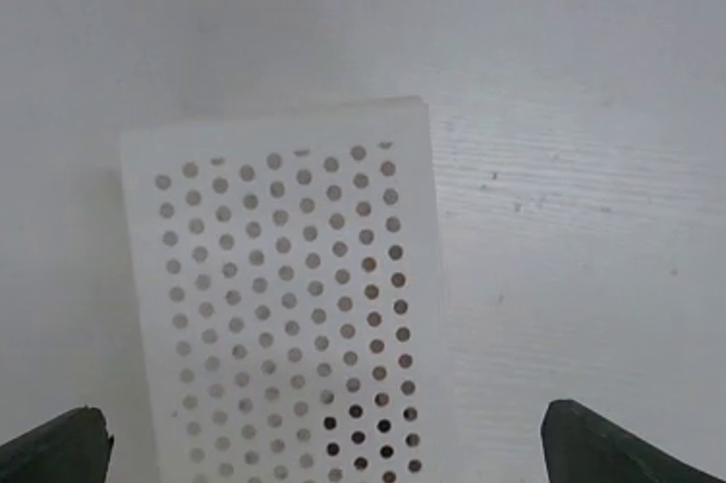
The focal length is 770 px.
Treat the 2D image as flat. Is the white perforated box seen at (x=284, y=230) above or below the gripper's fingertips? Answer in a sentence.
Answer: The white perforated box seen at (x=284, y=230) appears above the gripper's fingertips in the 2D image.
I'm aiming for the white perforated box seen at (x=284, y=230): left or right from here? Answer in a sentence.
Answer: Relative to my fingers, the white perforated box seen at (x=284, y=230) is on my left.
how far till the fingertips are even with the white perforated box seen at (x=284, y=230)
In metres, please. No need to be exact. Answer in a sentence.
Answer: The approach depth from the fingertips to the white perforated box seen at (x=284, y=230) is about 0.10 metres.
